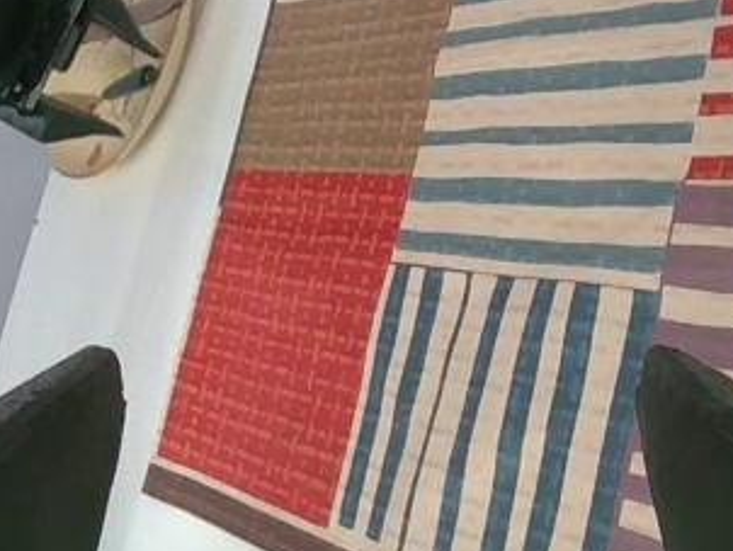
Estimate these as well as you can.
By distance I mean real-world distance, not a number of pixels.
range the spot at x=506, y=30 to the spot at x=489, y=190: 7.9 cm
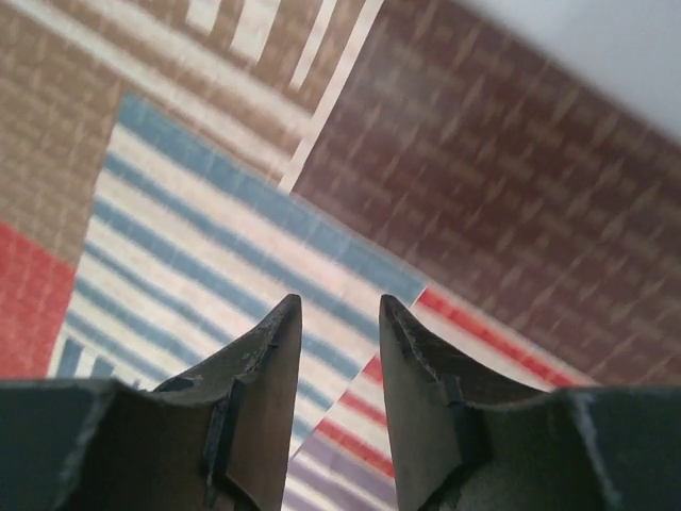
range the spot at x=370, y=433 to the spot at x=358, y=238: 10.4 cm
